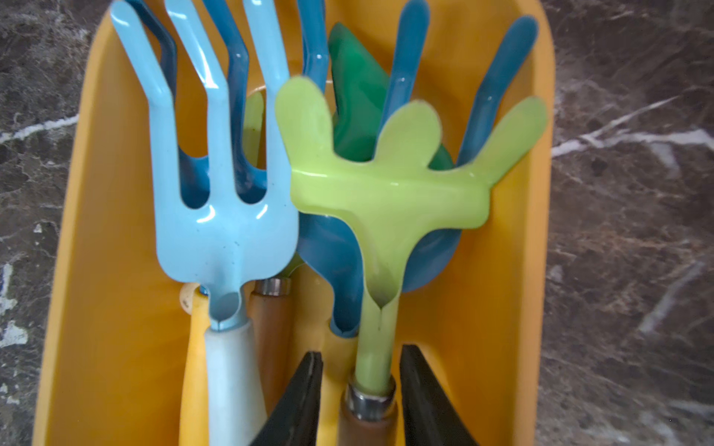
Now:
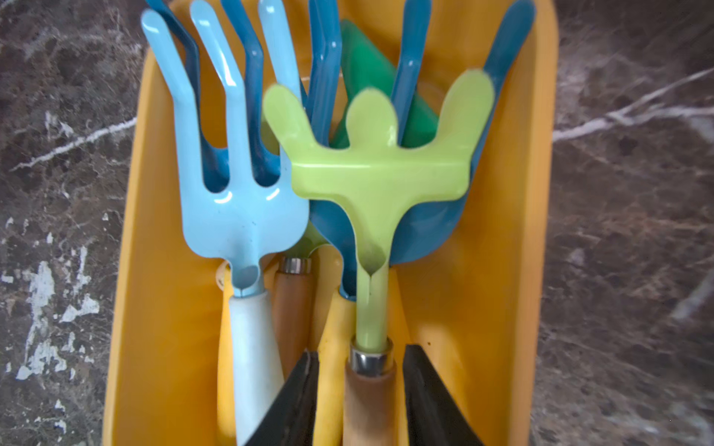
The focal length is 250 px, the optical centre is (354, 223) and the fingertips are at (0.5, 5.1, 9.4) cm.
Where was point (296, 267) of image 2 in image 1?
[275, 288]
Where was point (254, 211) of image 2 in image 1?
[237, 230]
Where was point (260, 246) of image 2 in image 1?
[244, 271]
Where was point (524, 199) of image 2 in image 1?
[524, 222]
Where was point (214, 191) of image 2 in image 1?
[192, 207]
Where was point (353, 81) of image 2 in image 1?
[346, 89]
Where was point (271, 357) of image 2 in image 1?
[252, 399]
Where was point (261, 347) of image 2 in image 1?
[241, 388]
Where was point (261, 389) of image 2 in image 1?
[240, 437]
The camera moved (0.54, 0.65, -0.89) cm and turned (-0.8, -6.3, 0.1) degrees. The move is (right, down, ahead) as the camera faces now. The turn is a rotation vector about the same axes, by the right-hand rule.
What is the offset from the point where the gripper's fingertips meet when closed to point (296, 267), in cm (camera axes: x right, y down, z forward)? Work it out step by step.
In image 1: (275, 288)
Lens distortion: small
Corrected for the turn = (275, 288) rotated by (0.8, 6.3, -0.1) degrees = (305, 283)
Disparity in y = 283 - 267 = 16 px
Pixels from centre = 283 - 223 = 60 px
Depth = (focal length * move down - pixels from centre * move ahead) / disparity = (250 * 0.65 - 60 * (-0.89)) / 16 = (162.5 - (-53.4)) / 16 = 215.9 / 16 = 13.5 cm
Right of the camera ≈ -3.1 cm
Down from the camera ≈ 2.2 cm
Offset = (right, down, depth) - fingertips = (-3.1, 2.2, 13.5) - (0.5, 5.1, 9.4) = (-3.6, -2.9, 4.1) cm
Between the fingers? no
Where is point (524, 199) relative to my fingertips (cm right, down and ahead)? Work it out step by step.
In image 1: (524, 222)
Lens distortion: small
Corrected for the turn = (524, 222) rotated by (0.8, 6.3, -0.1) degrees = (568, 218)
Disparity in x = 568 - 524 = 44 px
Pixels from centre = 568 - 354 = 214 px
Depth = (focal length * move right - pixels from centre * move ahead) / disparity = (250 * 0.54 - 214 * (-0.89)) / 44 = (135 - (-190.46)) / 44 = 325.46 / 44 = 7.4 cm
Right of the camera = (x - centre x) * depth / focal length = (524 - 354) * 7.4 / 250 = 5.0 cm
Down from the camera = (y - centre y) * depth / focal length = (199 - 223) * 7.4 / 250 = -0.7 cm
Offset = (right, down, depth) - fingertips = (5.0, -0.7, 7.4) - (0.5, 5.1, 9.4) = (4.5, -5.8, -2.0) cm
Between the fingers? no
